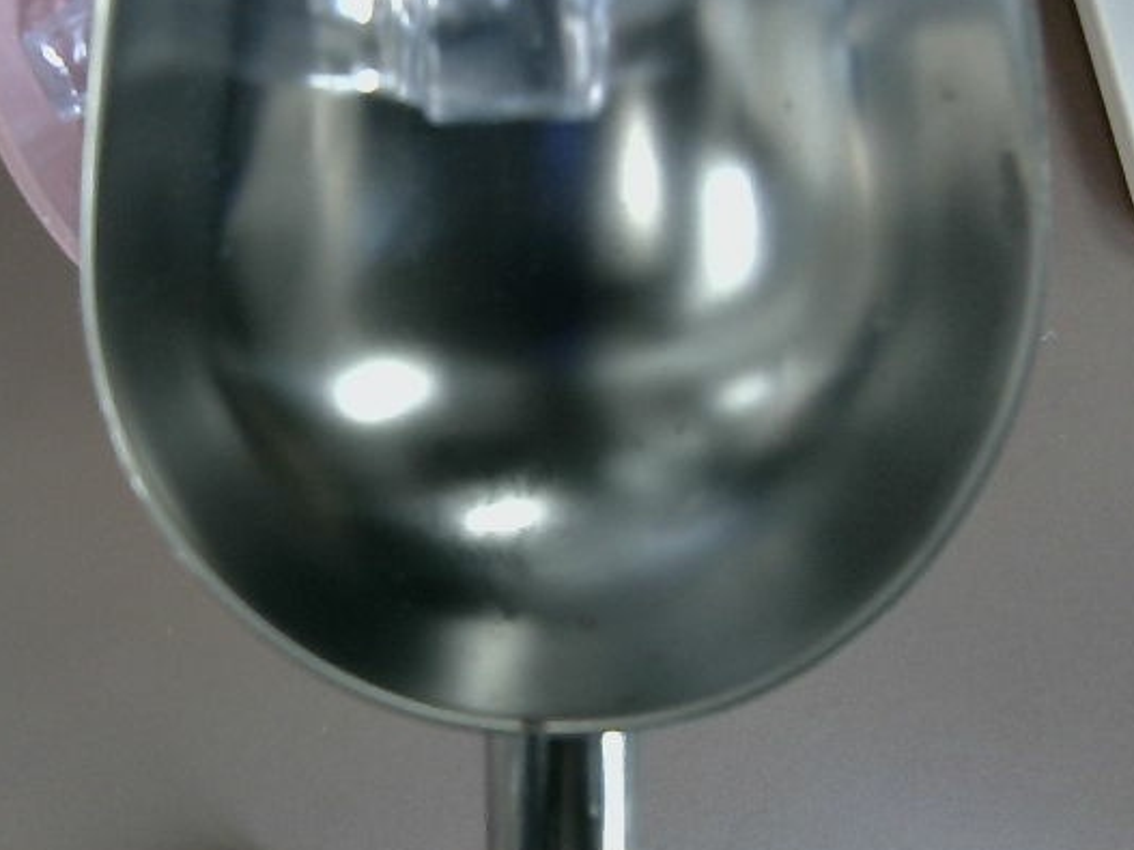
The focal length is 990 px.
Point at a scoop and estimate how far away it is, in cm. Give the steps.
Location: (558, 422)
Opposite edges: (102, 400), (1014, 400)
Span in pixels = 1014 - 102 = 912 px
Actual span ≈ 14.0 cm
Depth = focal length · actual span / span in pixels = 990 · 14.0 / 912 = 15.2 cm
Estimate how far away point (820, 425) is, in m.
0.156
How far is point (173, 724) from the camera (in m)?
0.290
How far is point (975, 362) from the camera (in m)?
0.157
